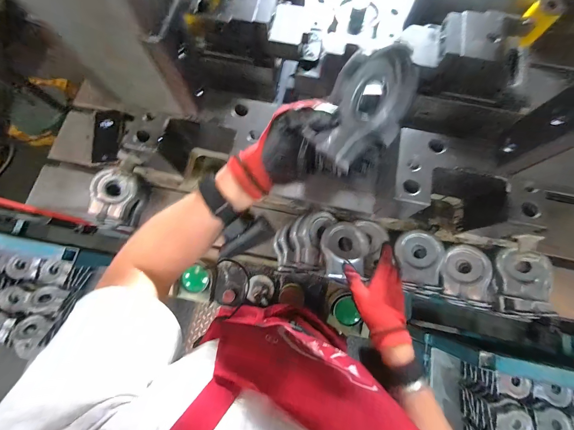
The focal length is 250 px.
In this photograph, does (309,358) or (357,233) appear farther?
(357,233)

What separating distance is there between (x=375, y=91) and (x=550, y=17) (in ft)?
1.625

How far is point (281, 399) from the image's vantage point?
0.215 metres

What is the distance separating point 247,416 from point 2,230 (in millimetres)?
1251

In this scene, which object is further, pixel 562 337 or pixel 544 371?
pixel 562 337

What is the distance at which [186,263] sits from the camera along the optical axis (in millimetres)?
307

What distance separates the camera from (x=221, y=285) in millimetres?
612

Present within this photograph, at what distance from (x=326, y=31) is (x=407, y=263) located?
20.32 inches

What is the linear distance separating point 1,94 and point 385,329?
237.5 centimetres

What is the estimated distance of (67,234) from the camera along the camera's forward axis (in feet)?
3.157

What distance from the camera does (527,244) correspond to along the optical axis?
0.463 m

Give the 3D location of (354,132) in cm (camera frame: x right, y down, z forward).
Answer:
(8.1, -9.9, 30.1)

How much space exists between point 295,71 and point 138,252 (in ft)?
1.413

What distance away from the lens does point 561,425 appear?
0.725 meters

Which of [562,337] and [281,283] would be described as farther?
[562,337]

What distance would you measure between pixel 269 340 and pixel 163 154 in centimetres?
42.0

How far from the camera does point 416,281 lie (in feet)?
1.656

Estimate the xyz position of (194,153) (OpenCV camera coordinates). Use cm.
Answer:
(-20.3, -13.4, 55.2)

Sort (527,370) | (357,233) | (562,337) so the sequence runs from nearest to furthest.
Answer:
(357,233) → (527,370) → (562,337)

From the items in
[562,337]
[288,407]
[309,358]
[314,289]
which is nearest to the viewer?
[288,407]

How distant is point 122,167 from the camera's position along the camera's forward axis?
499 millimetres

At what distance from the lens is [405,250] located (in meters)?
0.543

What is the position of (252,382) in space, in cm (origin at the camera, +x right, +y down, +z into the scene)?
(-2.9, 14.2, 21.5)
